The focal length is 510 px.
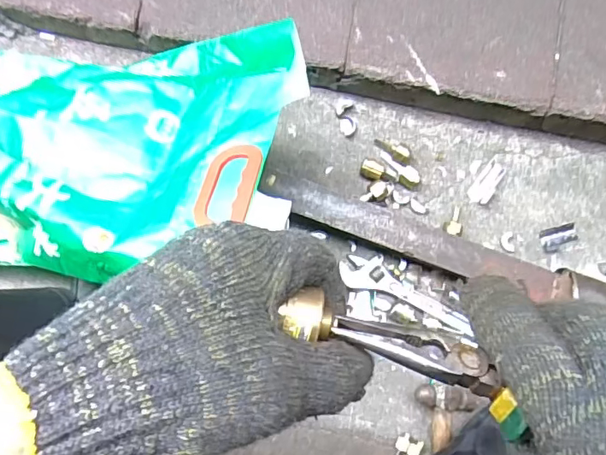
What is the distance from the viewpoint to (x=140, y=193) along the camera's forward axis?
538 mm

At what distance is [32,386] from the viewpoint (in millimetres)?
156

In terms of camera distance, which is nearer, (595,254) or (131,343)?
(131,343)

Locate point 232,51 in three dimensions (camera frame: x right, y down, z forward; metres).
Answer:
(-0.084, -0.208, 0.610)

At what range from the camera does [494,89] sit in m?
0.745

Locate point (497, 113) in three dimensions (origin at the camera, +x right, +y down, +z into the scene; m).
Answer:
(0.295, -0.173, 0.773)

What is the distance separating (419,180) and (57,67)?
20.31 inches

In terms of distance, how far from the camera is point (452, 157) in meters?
0.797

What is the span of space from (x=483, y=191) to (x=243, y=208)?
17.81 inches

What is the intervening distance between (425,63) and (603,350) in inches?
25.13

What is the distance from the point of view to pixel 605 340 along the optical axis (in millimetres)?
186

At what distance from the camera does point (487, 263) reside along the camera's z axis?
716 millimetres

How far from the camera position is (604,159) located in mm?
799

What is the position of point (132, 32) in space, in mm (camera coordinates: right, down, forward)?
(-255, -292, 770)

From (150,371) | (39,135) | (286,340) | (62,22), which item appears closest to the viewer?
(150,371)

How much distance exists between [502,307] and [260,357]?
10.3cm

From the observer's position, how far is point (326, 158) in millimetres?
789

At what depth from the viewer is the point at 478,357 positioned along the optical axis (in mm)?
210

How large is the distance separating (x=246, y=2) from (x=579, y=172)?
57.7 cm

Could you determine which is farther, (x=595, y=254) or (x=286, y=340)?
(x=595, y=254)

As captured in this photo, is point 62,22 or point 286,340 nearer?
point 286,340

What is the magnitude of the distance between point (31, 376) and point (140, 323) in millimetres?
35

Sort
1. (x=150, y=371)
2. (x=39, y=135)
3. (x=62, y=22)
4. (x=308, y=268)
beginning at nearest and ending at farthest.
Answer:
1. (x=150, y=371)
2. (x=308, y=268)
3. (x=39, y=135)
4. (x=62, y=22)
